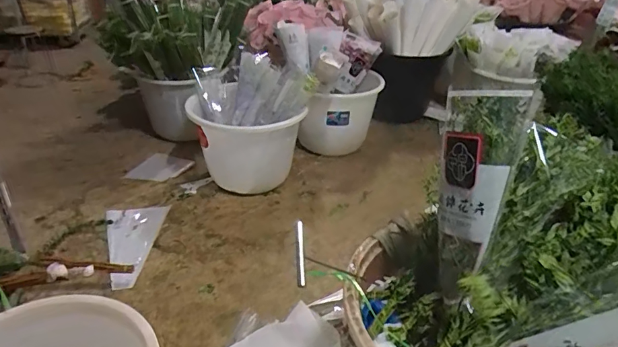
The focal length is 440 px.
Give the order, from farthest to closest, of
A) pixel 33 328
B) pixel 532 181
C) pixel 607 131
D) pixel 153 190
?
pixel 153 190, pixel 607 131, pixel 33 328, pixel 532 181

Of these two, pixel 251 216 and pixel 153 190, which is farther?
pixel 153 190

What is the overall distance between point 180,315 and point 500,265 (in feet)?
4.276

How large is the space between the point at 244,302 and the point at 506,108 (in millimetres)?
1371

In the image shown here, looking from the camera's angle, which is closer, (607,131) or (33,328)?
(33,328)

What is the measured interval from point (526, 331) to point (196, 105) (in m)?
2.147

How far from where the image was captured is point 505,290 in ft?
3.717

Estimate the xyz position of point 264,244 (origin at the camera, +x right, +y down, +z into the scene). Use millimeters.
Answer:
(-218, 346, 2165)

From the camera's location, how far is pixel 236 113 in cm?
292.6

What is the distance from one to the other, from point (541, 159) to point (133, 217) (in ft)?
6.177

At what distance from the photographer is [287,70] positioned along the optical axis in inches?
107.33

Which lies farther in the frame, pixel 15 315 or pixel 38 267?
pixel 38 267

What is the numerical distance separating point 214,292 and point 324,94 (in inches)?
53.10

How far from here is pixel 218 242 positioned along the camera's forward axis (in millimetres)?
2248

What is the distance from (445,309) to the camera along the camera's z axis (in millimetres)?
1160

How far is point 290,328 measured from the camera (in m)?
1.735

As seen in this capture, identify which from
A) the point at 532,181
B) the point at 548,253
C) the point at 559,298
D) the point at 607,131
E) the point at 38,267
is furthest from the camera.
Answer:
the point at 607,131

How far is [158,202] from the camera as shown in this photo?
252.3cm

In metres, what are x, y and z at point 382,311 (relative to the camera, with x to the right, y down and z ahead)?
(0.209, 0.391, 1.261)

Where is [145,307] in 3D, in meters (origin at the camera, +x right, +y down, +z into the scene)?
(-0.693, 0.568, 1.878)

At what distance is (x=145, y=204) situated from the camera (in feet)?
8.273

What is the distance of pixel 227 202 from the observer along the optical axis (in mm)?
2526

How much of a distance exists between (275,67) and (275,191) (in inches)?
29.19
